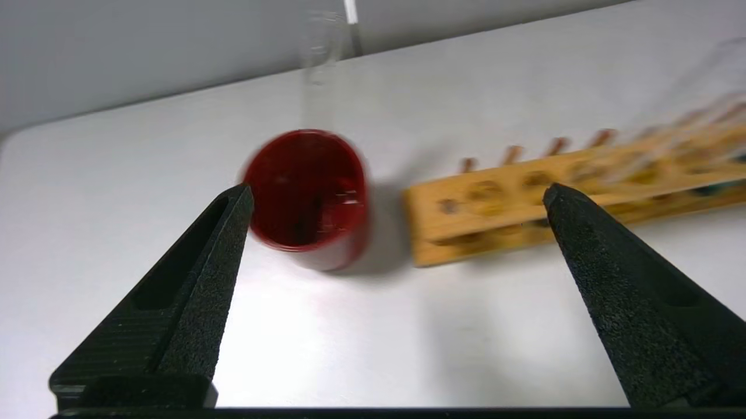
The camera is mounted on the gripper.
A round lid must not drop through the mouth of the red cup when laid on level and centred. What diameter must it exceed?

approx. 7.5 centimeters

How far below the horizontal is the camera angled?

approx. 69°

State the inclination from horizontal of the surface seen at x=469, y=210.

approx. 5°

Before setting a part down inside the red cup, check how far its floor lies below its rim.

approx. 8.6 centimeters

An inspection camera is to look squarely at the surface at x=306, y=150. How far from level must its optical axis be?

approx. 6°

